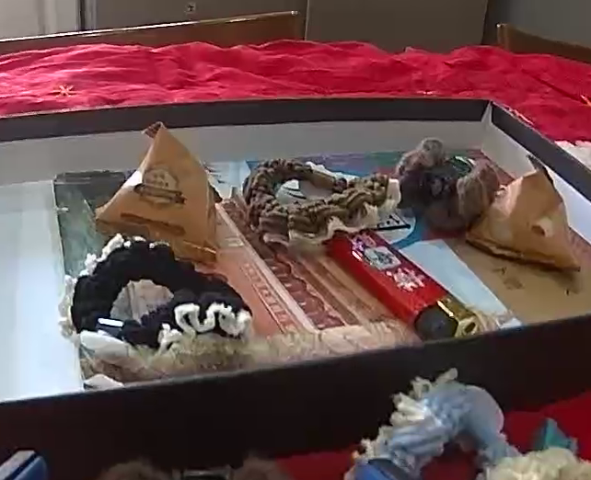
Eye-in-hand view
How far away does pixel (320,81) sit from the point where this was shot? About 53.7cm
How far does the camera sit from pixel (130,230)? About 29.4cm
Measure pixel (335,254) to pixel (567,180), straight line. About 15.5cm
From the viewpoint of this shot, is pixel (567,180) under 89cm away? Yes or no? Yes
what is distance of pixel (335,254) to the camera About 30.4cm
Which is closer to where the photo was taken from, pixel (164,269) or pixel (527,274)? Pixel (164,269)
